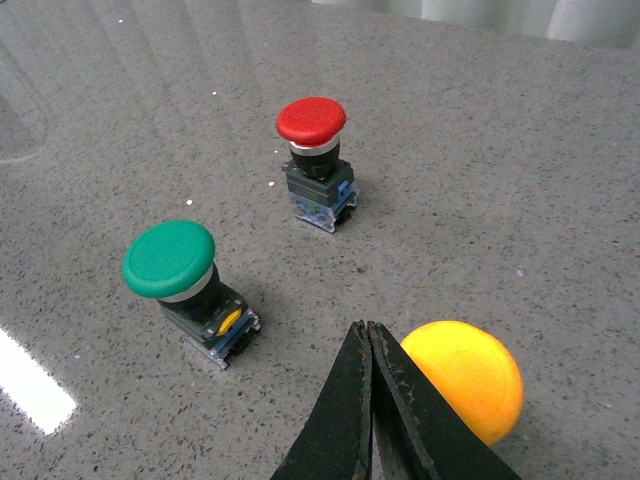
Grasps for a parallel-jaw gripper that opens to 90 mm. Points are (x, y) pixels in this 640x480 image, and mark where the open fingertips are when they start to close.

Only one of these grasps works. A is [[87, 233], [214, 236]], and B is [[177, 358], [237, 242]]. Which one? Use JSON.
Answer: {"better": "B", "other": "slips"}

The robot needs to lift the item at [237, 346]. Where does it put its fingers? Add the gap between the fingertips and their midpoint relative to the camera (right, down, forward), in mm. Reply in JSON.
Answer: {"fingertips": [[130, 330], [248, 260]], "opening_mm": 63, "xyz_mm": [-62, 24, 193]}

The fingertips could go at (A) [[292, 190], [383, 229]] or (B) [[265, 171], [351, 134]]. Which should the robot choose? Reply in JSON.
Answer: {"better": "B", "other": "finger_hits_object"}

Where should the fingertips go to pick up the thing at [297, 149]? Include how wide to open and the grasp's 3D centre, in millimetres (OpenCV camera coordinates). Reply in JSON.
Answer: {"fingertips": [[278, 143], [356, 173]], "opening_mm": 60, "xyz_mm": [-3, -54, 246]}

